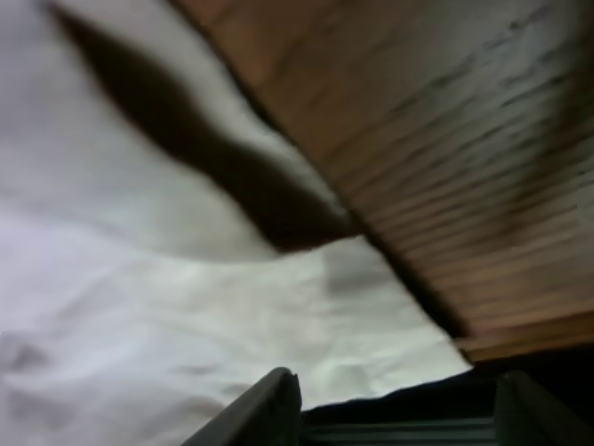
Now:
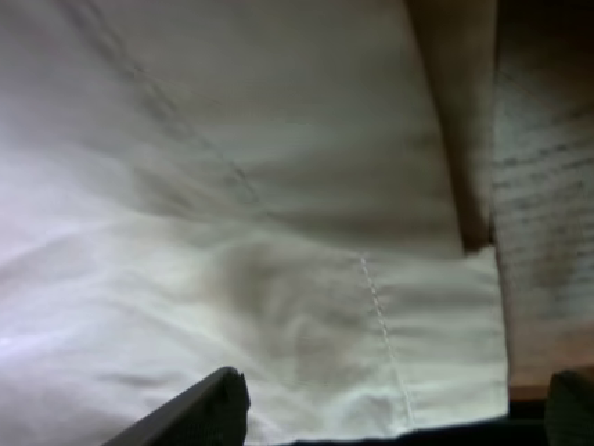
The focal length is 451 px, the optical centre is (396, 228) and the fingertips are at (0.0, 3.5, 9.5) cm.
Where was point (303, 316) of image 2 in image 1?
[267, 310]
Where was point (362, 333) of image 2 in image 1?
[309, 317]
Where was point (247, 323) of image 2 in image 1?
[237, 320]
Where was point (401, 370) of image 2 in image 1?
[354, 342]
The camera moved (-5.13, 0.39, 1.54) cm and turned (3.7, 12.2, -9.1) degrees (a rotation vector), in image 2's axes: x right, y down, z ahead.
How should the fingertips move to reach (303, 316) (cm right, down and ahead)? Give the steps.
In image 1: (267, 310)
Lens distortion: small
Corrected for the turn = (267, 310) rotated by (-3.7, -12.2, 9.1) degrees = (137, 318)
Shift in x = 137 - 303 = -166 px
Pixels from centre = 137 - 396 = -259 px
Depth = (focal length · move right - pixels from centre · move ahead) / shift = (451 · (-5.13) - (-259) · 1.54) / (-166) = (-2313.63 - (-398.86)) / (-166) = -1914.77 / (-166) = 11.5 cm
Right of the camera = (x - centre x) · depth / focal length = (303 - 396) · 11.5 / 451 = -2.4 cm
Down from the camera = (y - centre y) · depth / focal length = (316 - 228) · 11.5 / 451 = 2.2 cm
From the fingertips = (right, down, depth) - fingertips = (-2.4, 2.2, 11.5) - (0.0, 3.5, 9.5) = (-2.4, -1.3, 2.0) cm
Would closing now pinch that exact spot? no
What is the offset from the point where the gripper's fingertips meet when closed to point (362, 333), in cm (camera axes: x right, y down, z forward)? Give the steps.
In image 1: (309, 317)
Lens distortion: small
Corrected for the turn = (309, 317) rotated by (-3.7, -12.2, 9.1) degrees = (185, 331)
Shift in x = 185 - 362 = -177 px
Pixels from centre = 185 - 396 = -211 px
Depth = (focal length · move right - pixels from centre · move ahead) / shift = (451 · (-5.13) - (-211) · 1.54) / (-177) = (-2313.63 - (-324.94)) / (-177) = -1988.69 / (-177) = 11.2 cm
Right of the camera = (x - centre x) · depth / focal length = (362 - 396) · 11.2 / 451 = -0.8 cm
Down from the camera = (y - centre y) · depth / focal length = (333 - 228) · 11.2 / 451 = 2.6 cm
From the fingertips = (right, down, depth) - fingertips = (-0.8, 2.6, 11.2) - (0.0, 3.5, 9.5) = (-0.8, -0.9, 1.7) cm
Would closing now pinch that exact spot? no
